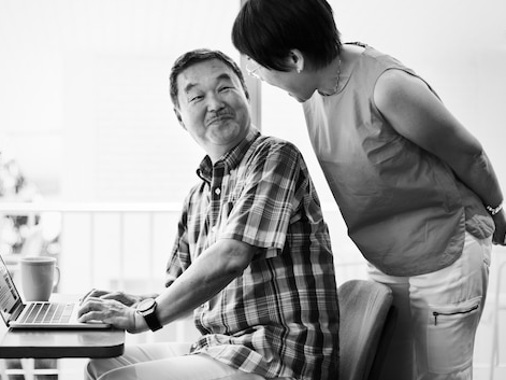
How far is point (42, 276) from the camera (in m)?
1.849
